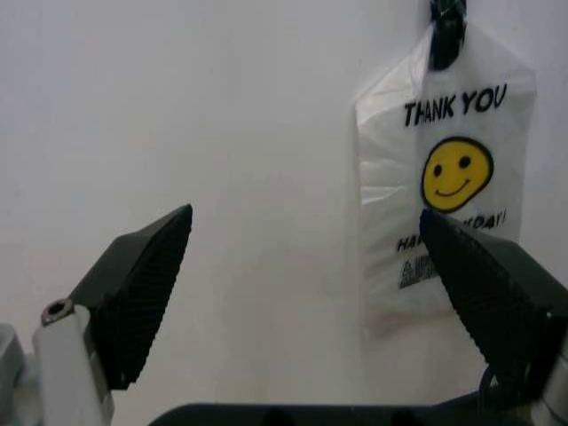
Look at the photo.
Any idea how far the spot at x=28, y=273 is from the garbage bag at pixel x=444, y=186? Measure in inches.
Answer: 24.1 inches
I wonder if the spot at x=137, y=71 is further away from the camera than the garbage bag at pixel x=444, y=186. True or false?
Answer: false
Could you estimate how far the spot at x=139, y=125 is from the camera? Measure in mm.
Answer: 379 millimetres
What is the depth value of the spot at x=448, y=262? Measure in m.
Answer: 0.105 metres
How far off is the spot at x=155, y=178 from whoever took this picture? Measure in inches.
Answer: 15.6 inches
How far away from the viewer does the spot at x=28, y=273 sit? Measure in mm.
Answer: 394 millimetres
